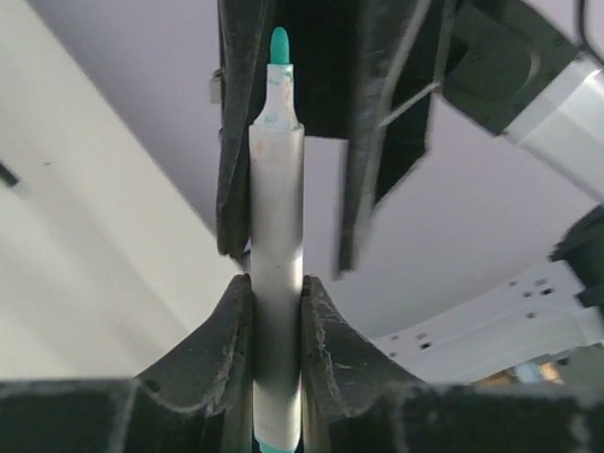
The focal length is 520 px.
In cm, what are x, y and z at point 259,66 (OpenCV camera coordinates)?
(-1.0, -3.9, 12.7)

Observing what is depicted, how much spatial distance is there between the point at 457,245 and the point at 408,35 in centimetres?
67.8

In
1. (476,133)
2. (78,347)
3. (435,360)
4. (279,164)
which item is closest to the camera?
(279,164)

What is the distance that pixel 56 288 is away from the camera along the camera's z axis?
394 mm

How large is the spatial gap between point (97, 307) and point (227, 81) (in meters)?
0.351

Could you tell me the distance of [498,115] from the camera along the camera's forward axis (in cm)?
27.4

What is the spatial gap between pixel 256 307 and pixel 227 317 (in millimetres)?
14

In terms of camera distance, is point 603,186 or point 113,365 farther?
point 113,365

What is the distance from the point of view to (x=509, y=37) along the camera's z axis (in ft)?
0.806

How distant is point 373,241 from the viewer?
76.5 cm

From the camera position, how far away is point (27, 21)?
0.532 m

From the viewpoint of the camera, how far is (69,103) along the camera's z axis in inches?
20.85

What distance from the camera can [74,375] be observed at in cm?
37.2

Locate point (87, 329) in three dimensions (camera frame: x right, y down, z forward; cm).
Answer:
(-17.0, 8.2, 40.4)

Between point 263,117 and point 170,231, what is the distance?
1.664 ft

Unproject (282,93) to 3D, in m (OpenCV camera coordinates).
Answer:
(-0.004, -0.028, 0.110)

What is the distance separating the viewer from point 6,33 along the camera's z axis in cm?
49.0

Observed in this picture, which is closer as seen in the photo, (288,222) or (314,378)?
(314,378)

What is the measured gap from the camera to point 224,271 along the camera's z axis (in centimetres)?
67.2

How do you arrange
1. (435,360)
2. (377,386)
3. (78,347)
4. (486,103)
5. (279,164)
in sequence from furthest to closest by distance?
(435,360), (78,347), (486,103), (279,164), (377,386)

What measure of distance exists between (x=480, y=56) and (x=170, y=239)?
42.3cm

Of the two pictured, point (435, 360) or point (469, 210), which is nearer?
point (435, 360)

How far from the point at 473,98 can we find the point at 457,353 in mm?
248
